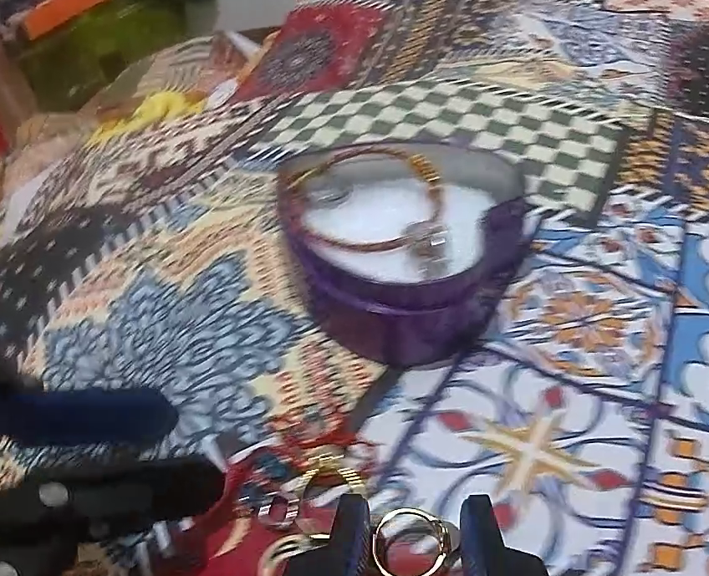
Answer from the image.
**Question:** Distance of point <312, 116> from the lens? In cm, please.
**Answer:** 32.0 cm

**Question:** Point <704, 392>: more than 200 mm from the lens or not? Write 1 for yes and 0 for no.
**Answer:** 0

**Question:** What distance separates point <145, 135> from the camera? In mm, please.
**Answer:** 356 mm

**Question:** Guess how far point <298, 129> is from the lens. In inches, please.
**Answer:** 12.3 in

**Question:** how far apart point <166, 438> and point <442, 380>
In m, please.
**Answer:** 0.091 m

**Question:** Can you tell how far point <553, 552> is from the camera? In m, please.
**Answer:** 0.106 m

